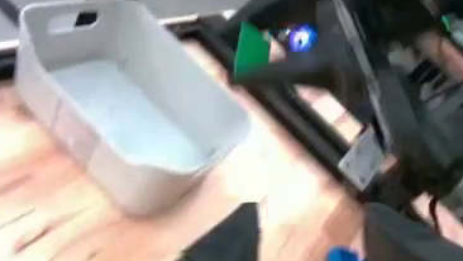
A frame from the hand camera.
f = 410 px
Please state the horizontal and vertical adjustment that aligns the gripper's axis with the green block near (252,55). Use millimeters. left 23; up 25
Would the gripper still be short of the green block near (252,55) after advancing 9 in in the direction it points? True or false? False.
